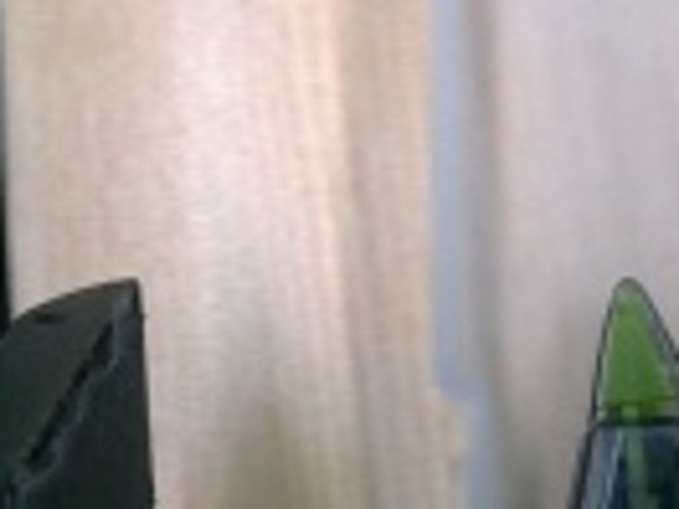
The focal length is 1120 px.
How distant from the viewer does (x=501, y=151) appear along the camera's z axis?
126 mm

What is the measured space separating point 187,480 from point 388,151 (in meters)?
0.043

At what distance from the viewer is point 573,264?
0.122 meters

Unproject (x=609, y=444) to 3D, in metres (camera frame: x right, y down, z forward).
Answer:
(0.022, 0.016, 0.091)

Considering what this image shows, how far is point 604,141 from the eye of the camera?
0.409 feet

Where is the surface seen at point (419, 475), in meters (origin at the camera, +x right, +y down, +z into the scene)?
(0.009, 0.024, 0.118)

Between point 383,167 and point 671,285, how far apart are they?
0.113 ft

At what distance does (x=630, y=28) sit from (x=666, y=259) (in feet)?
0.090

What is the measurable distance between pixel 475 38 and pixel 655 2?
21mm

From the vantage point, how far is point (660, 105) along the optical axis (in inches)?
4.92

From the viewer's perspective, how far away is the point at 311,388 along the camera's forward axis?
0.122 m

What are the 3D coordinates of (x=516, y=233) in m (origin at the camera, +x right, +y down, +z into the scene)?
(0.020, -0.002, 0.123)

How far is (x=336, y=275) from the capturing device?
0.410 feet

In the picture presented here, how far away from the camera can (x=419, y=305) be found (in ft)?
0.404

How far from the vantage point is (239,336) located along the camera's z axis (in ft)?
0.410

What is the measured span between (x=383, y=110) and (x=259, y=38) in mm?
18

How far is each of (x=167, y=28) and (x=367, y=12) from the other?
0.080 feet

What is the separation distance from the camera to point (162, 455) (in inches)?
4.83
